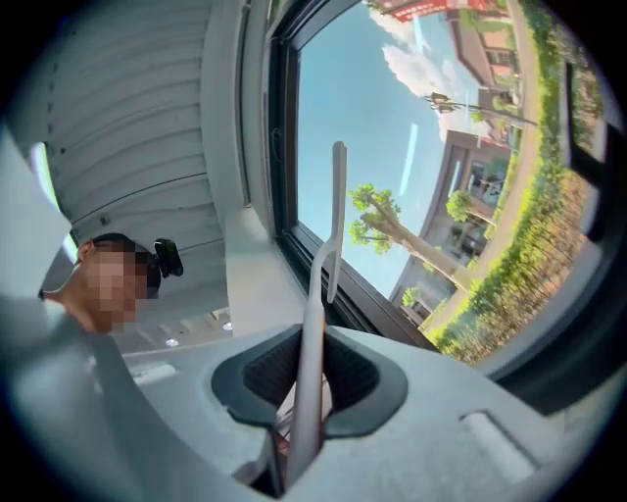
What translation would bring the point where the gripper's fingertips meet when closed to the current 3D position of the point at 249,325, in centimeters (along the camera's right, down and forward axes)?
(-16.3, 13.4, 23.9)

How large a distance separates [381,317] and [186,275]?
1973 mm

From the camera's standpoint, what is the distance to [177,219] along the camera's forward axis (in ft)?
3.62

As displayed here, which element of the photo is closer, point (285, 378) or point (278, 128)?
point (285, 378)

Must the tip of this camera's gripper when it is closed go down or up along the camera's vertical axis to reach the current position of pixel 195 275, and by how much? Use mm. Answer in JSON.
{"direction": "down", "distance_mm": 205}

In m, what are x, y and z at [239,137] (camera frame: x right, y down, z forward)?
(-0.531, -0.814, 0.827)

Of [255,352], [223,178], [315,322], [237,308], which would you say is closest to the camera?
[255,352]

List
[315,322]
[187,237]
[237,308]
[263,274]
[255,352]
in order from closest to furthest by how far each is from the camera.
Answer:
[255,352] < [315,322] < [237,308] < [263,274] < [187,237]

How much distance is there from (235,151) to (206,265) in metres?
1.25

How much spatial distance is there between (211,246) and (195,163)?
33.25 inches

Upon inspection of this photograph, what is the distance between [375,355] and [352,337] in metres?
0.02

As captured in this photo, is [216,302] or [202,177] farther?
[216,302]

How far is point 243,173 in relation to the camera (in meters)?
0.98

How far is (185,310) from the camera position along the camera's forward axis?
1.46m

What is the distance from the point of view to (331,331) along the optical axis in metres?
0.09

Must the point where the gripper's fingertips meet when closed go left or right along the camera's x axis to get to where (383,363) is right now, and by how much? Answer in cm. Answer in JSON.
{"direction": "right", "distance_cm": 3.9}

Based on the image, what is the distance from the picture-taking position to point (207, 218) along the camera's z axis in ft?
4.12

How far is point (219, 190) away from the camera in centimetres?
107.3

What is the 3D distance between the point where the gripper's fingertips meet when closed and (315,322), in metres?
0.01

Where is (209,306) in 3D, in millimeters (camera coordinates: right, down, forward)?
(-1325, 670, 1576)

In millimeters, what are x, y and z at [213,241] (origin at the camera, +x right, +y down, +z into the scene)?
(-1082, -120, 1400)

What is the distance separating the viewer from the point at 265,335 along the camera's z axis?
0.08 metres

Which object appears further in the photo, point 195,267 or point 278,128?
point 195,267

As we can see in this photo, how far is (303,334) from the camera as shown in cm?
9.6

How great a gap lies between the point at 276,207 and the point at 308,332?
1.780 ft

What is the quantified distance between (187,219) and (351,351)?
1.69 meters

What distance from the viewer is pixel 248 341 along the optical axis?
0.07 m
